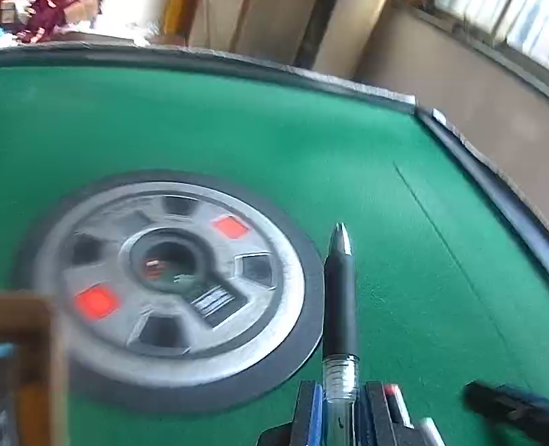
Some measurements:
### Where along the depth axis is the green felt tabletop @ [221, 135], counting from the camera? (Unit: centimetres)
I'd estimate 45.5 cm.

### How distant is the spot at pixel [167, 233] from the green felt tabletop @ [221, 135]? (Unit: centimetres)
~18.0 cm

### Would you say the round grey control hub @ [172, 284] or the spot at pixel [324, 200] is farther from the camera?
Farther: the spot at pixel [324, 200]

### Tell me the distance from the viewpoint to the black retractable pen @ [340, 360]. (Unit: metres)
Maybe 0.115 m.

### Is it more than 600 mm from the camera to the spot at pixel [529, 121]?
Yes.

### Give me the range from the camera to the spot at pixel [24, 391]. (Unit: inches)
6.9 in or so.

